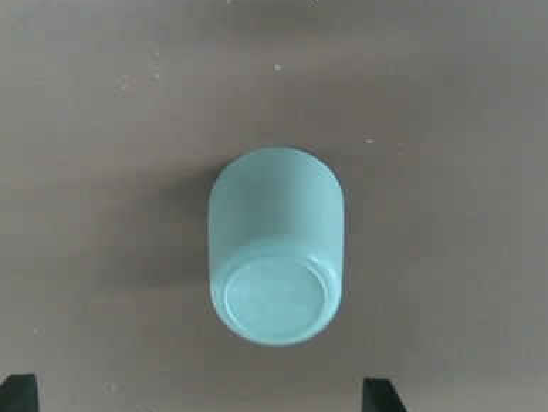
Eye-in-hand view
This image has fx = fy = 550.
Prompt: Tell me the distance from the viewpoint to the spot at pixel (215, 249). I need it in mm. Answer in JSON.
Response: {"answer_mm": 249}

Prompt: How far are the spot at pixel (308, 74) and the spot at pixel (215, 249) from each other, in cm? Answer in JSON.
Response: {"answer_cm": 10.0}

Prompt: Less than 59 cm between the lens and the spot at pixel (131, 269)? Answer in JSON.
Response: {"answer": true}

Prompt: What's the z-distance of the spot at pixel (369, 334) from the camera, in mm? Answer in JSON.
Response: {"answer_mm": 351}

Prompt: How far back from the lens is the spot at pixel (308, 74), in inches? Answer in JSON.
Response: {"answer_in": 10.9}

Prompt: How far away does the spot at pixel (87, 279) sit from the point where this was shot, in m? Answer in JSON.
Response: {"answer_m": 0.333}

